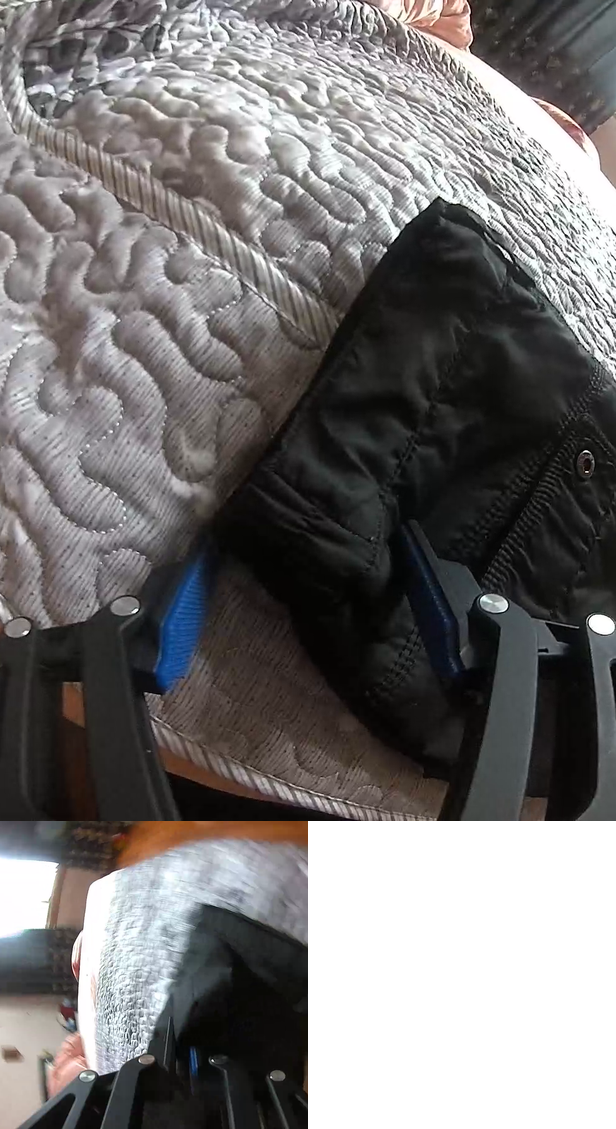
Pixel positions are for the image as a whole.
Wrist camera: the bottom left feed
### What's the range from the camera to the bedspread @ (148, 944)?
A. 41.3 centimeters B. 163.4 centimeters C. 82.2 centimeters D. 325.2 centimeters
A

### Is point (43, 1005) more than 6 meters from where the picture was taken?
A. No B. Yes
A

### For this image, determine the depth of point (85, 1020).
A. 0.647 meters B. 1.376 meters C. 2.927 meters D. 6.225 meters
B

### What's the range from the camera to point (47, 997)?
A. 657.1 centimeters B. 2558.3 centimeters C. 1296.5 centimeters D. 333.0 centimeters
D

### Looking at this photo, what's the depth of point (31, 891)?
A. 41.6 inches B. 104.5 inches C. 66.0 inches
B

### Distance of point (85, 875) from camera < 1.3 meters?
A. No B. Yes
A

